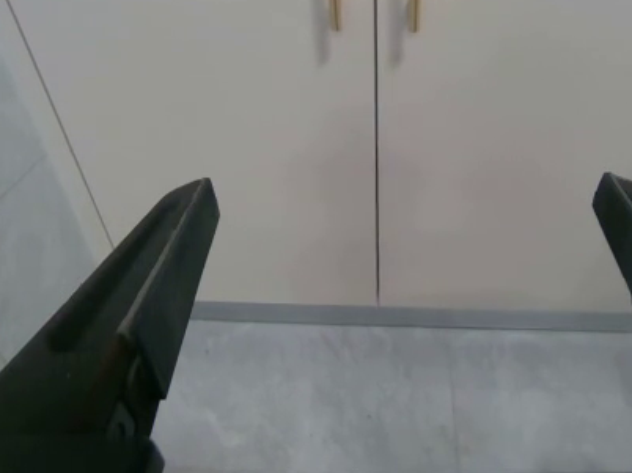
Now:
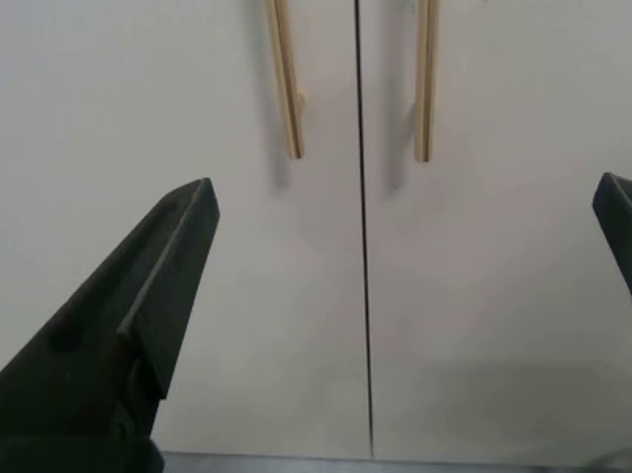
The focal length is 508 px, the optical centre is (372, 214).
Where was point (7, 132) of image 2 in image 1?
[163, 17]
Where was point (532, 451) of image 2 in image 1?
[496, 297]
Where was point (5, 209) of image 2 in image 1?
[150, 73]
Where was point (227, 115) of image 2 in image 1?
[297, 7]
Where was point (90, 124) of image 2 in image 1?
[214, 12]
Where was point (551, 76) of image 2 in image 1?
out of view
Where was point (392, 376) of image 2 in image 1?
[392, 218]
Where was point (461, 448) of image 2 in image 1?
[443, 293]
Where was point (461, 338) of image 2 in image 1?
[440, 183]
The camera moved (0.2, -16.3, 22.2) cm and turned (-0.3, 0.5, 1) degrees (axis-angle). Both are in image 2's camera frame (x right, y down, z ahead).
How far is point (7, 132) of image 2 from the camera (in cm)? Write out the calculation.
In image 1: (163, 17)
Lens distortion: too large to triangulate
Depth ≈ 33.1 cm
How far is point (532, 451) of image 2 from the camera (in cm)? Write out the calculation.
In image 1: (496, 297)
Lens distortion: small
With the camera's turn undone = (496, 297) rotated by (0.3, -0.5, -1) degrees = (493, 292)
Disparity in y = 292 − 451 = -159 px
Pixels from centre = 292 − 214 = 78 px
Depth = (focal length × move down − pixels from centre × move ahead) ÷ disparity = (508 × (-16.3) − 78 × 22.2) ÷ (-159) = (-8280.4 − 1731.6) ÷ (-159) = -10012 ÷ (-159) = 63.0 cm
